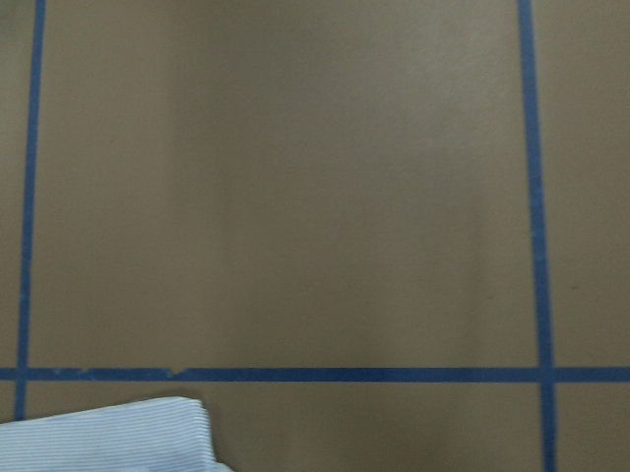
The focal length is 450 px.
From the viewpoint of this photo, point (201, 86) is 14in away.
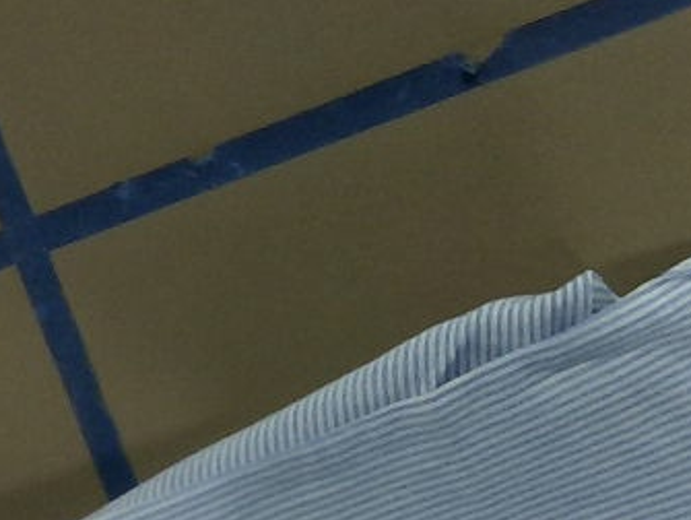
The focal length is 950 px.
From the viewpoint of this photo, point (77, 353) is 10in away.
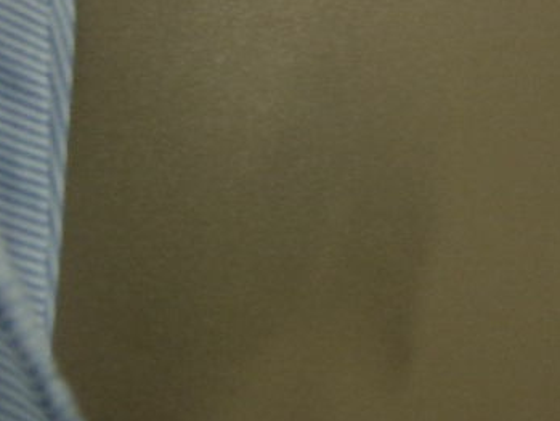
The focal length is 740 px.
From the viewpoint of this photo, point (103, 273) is 7in away.
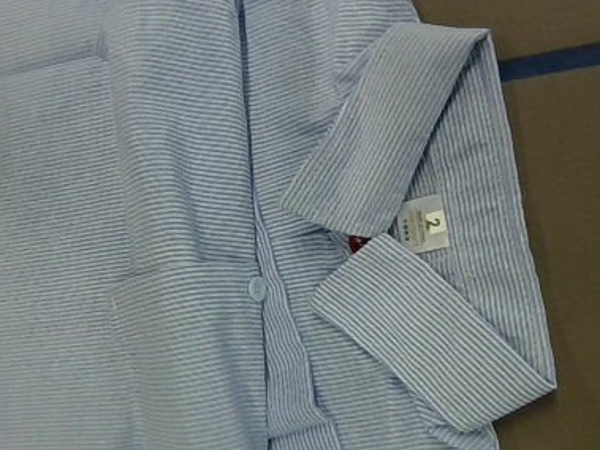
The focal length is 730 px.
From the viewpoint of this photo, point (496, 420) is 13in away.
